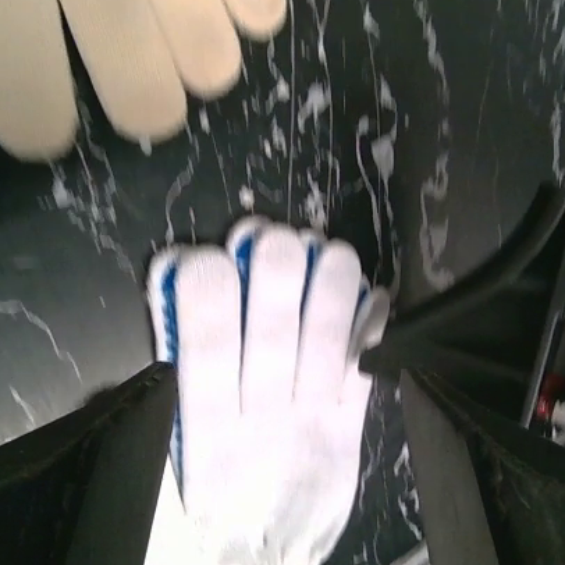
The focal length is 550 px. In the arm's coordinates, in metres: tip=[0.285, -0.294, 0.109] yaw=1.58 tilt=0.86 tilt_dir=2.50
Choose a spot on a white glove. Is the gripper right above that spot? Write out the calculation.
White glove: pixel (274, 393)
Going straight down, the gripper lands at: (160, 310)
Error right in the image ≈ 0.050 m
Error up in the image ≈ -0.045 m
Image right, in the arm's axes = (cos(yaw), sin(yaw)) = (cos(1.58), sin(1.58)) = (-0.009, 1.000)
Image up, in the arm's axes = (-sin(yaw), cos(yaw)) = (-1.000, -0.009)
Move = error right × image right + error up × image up = 0.050 × (-0.009, 1.000) + (-0.045) × (-1.000, -0.009) = (0.045, 0.050) m
Goal = tip + move = (0.285, -0.294) + (0.045, 0.050) = (0.330, -0.244) m
Distance to move = √(0.045² + 0.050²) = 0.067 m
Lined up (within 0.02 m)? 0.067 ≥ 0.02, so no
